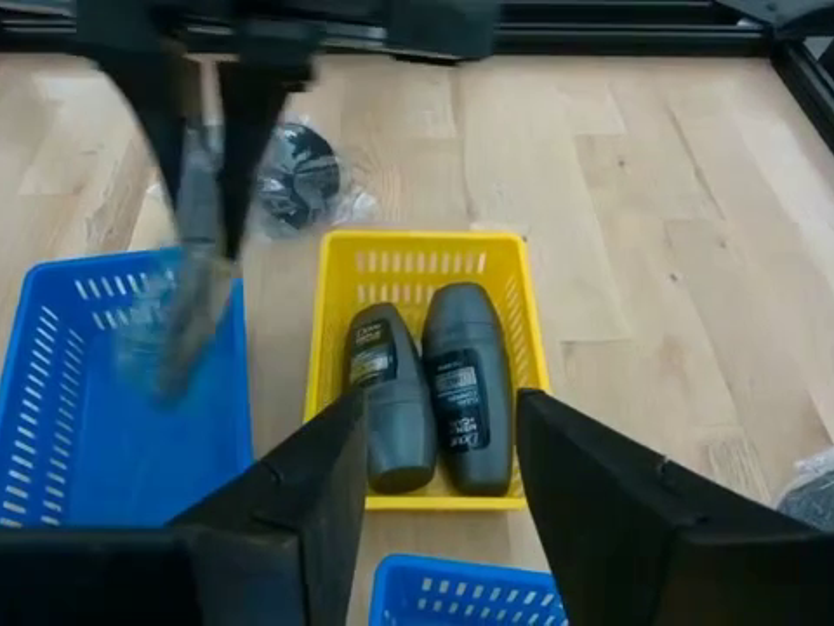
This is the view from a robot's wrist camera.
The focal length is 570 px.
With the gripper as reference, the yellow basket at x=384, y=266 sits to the left.
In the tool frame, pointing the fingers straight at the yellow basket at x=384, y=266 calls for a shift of 1.2 centimeters to the left and 3.2 centimeters down.
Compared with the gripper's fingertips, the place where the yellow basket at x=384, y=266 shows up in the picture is higher.
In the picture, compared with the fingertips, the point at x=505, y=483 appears lower.
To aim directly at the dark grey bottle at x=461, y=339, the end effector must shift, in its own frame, down.
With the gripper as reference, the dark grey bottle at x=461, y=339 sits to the right.
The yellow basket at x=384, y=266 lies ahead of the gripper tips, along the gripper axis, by 22.1 centimeters.
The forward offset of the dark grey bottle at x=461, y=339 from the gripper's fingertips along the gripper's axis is 17.6 centimeters.
